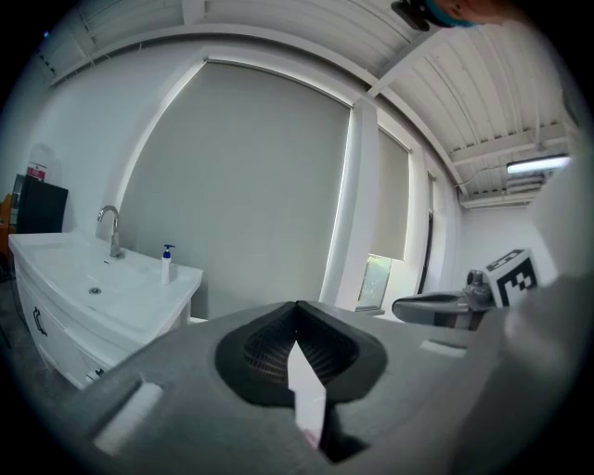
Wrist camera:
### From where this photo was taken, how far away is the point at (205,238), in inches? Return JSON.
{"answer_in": 29.3}

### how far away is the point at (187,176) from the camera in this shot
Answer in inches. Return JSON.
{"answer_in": 27.3}

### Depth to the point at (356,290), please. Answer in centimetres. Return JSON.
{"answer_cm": 91.8}

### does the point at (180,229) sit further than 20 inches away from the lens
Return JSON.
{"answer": true}

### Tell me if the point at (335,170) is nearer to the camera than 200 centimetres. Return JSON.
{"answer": true}

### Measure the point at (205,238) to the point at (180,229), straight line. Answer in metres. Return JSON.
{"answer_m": 0.167}

